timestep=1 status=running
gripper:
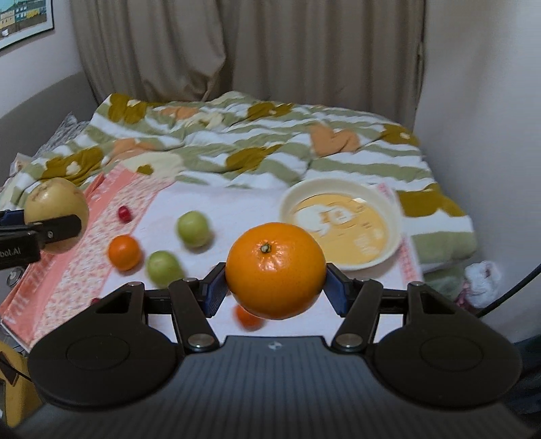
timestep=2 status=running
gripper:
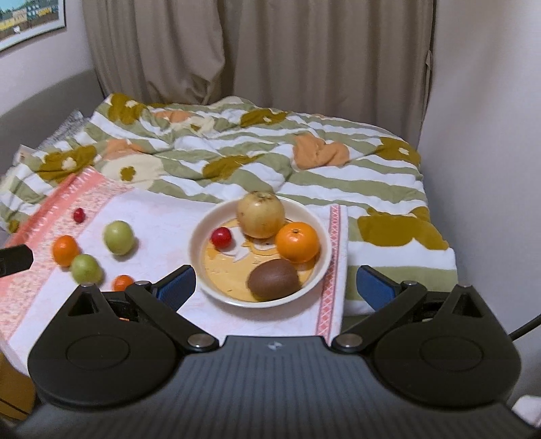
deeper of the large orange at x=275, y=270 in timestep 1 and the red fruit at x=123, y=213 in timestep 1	the red fruit
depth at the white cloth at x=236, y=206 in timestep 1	17.6 inches
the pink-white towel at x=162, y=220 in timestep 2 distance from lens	16.5 inches
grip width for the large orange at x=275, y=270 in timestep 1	2.0 inches
